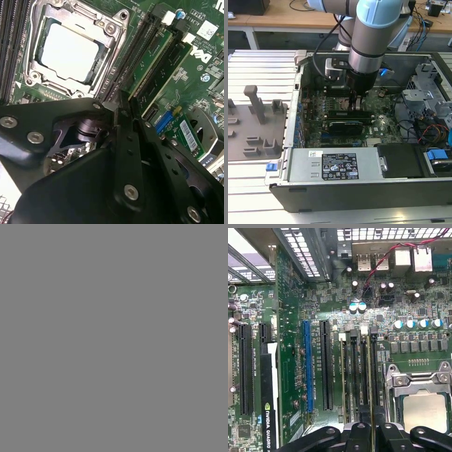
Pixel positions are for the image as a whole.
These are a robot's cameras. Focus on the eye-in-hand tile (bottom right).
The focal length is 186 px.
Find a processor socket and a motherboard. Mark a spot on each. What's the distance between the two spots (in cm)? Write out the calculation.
Processor socket: pixel (422, 407), depth ≈ 18.4 cm
Motherboard: pixel (420, 298), depth ≈ 19.7 cm
Offset in the image plane ≈ 11.2 cm
Depth offset = 19.7 − 18.4 = 1.3 cm
Total distance = √(offset in the image plane² + depth offset²) = √(11.2² + 1.3²) = 11.3 cm
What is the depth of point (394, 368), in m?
0.192
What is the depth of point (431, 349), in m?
0.190
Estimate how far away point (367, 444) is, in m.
0.091
